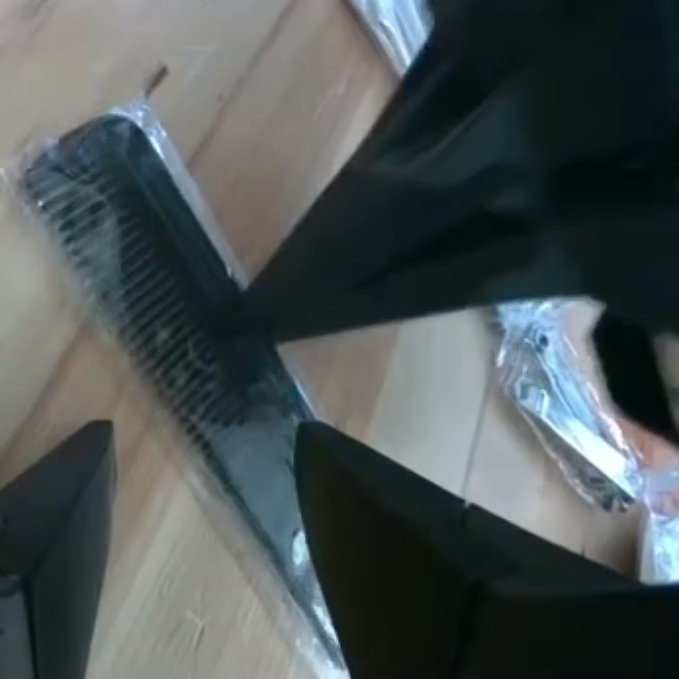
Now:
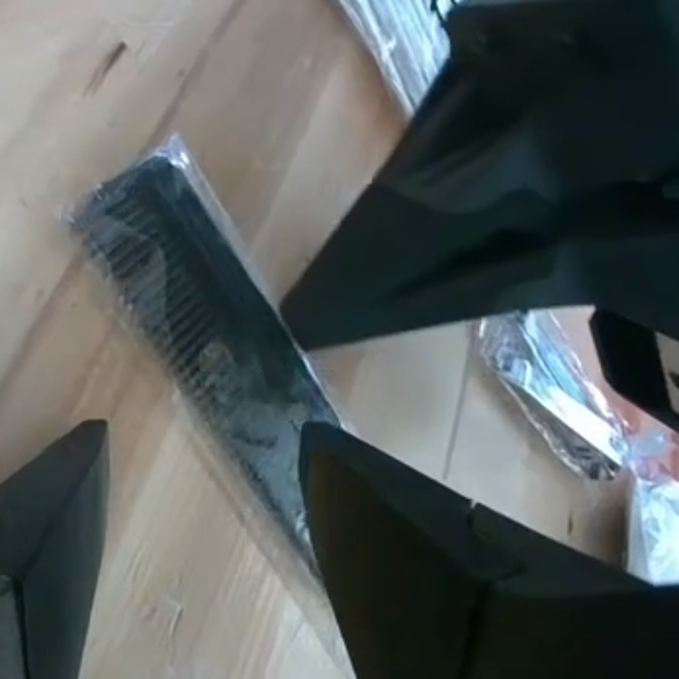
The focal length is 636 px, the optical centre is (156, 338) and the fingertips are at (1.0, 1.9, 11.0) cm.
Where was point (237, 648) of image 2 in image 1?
[255, 670]
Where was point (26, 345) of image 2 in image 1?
[63, 362]
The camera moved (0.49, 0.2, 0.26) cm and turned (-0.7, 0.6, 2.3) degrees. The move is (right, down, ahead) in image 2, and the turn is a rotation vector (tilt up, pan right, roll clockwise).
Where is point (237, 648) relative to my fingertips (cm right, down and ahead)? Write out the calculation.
In image 1: (255, 670)
Lens distortion: small
With the camera's turn undone = (255, 670) rotated by (0.7, -0.6, -2.3) degrees = (261, 656)
Parallax in x = 261 - 237 = 24 px
Pixels from centre = 261 - 156 = 105 px
Depth = (focal length * move right - pixels from centre * move ahead) / parallax = (636 * 0.49 - 105 * 0.26) / 24 = (311.64 - 27.3) / 24 = 284.34 / 24 = 11.8 cm
Right of the camera = (x - centre x) * depth / focal length = (237 - 156) * 11.8 / 636 = 1.5 cm
Down from the camera = (y - centre y) * depth / focal length = (648 - 338) * 11.8 / 636 = 5.8 cm
From the fingertips = (right, down, depth) - fingertips = (1.5, 5.8, 11.8) - (1.0, 1.9, 11.0) = (0.5, 3.9, 0.8) cm
If I closed now, would that point be between the fingertips? no
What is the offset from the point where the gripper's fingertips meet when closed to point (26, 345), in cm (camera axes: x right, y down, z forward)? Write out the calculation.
In image 1: (63, 362)
Lens distortion: small
With the camera's turn undone = (63, 362) rotated by (0.7, -0.6, -2.3) degrees = (57, 358)
Parallax in x = 57 - 26 = 31 px
Pixels from centre = 57 - 156 = -99 px
Depth = (focal length * move right - pixels from centre * move ahead) / parallax = (636 * 0.49 - (-99) * 0.26) / 31 = (311.64 - (-25.74)) / 31 = 337.38 / 31 = 10.9 cm
Right of the camera = (x - centre x) * depth / focal length = (26 - 156) * 10.9 / 636 = -2.2 cm
Down from the camera = (y - centre y) * depth / focal length = (345 - 338) * 10.9 / 636 = 0.1 cm
From the fingertips = (right, down, depth) - fingertips = (-2.2, 0.1, 10.9) - (1.0, 1.9, 11.0) = (-3.2, -1.8, -0.1) cm
If I closed now, would that point be between the fingertips? maybe
